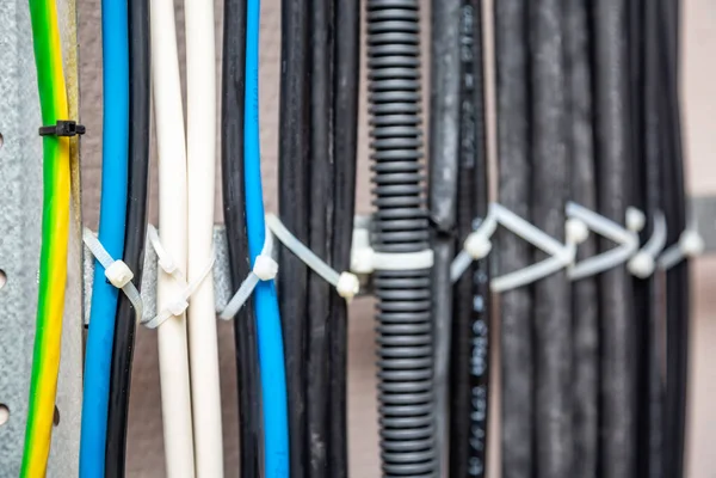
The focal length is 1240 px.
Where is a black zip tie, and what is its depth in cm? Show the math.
Location: (63, 129)
Edges: (39, 130), (85, 128)
Size in the image = √((85 - 39)² + (130 - 128)²) = 46 px
Physical size ≈ 1.5 cm
Depth = focal length · physical size / size in the image = 1240 · 1.5 / 46 = 40.4 cm
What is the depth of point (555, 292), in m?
0.48
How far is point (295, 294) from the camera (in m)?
0.46
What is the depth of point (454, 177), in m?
0.48
